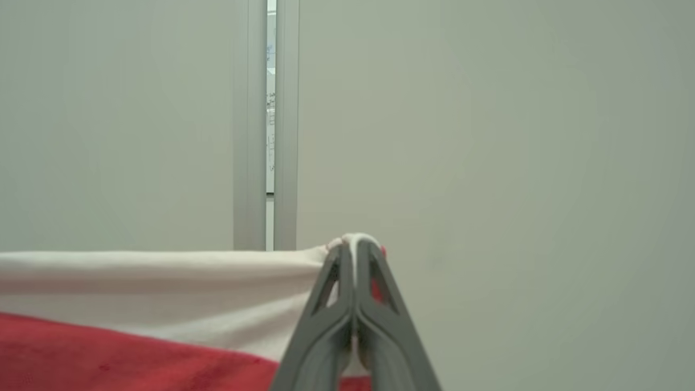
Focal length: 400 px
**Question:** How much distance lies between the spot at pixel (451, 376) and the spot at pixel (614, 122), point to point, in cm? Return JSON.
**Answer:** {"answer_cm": 33}

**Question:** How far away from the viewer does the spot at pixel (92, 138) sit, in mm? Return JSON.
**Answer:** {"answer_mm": 505}

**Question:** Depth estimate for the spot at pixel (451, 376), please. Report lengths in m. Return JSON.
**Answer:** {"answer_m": 0.45}

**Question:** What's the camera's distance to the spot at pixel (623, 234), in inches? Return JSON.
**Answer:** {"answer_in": 17}

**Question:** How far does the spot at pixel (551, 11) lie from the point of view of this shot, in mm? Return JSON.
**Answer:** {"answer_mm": 440}

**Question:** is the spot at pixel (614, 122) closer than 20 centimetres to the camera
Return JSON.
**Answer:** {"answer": false}

